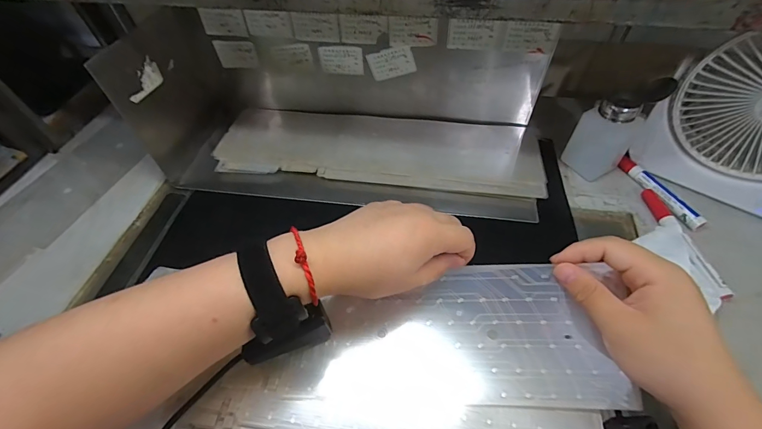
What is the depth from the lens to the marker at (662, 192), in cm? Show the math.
Edges: (620, 159), (701, 226)
Actual size parallel to the image plane ≈ 12.8 cm
Size in the image = √((701 - 620)² + (226 - 159)²) = 105 px
Focal length ≈ 350 px
Depth = focal length × actual size / size in the image = 350 × 12.8 / 105 = 42.7 cm
